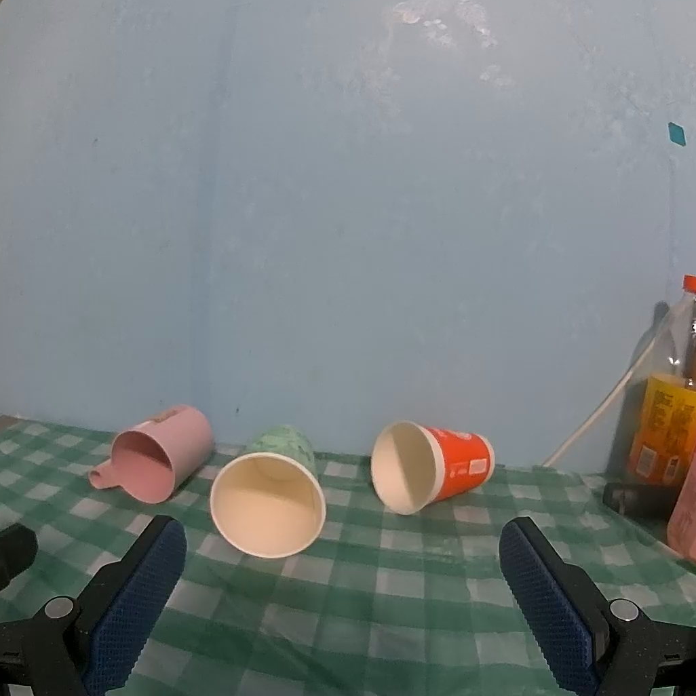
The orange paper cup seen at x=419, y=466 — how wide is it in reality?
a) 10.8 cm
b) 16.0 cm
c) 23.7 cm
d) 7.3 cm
d
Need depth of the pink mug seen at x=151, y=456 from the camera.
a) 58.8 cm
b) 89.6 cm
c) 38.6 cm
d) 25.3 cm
c
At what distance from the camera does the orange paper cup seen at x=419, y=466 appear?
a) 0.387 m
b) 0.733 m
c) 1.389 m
a
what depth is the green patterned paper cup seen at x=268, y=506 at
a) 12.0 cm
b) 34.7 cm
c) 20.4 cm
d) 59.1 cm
b
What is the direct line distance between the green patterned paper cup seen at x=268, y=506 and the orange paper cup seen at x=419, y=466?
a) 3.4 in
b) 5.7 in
b
